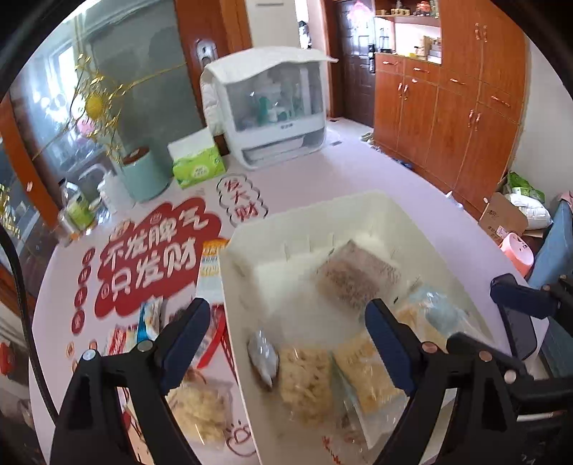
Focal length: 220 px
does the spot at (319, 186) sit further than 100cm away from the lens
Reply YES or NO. NO
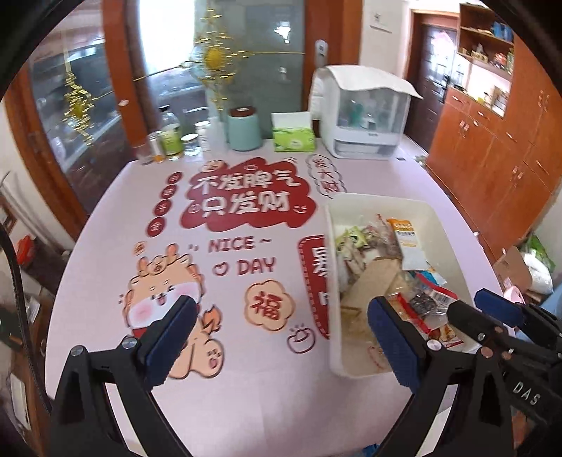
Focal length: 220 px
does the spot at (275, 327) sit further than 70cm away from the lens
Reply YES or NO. NO
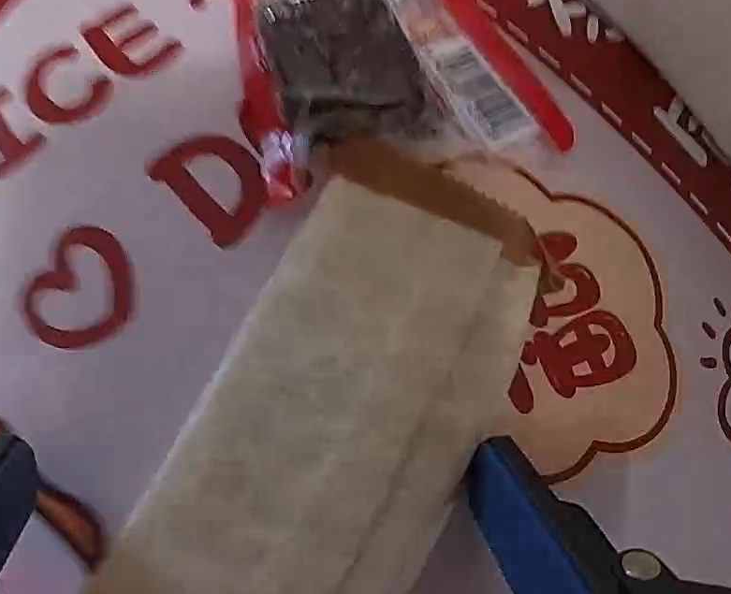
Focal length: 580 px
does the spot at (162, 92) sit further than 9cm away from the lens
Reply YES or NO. YES
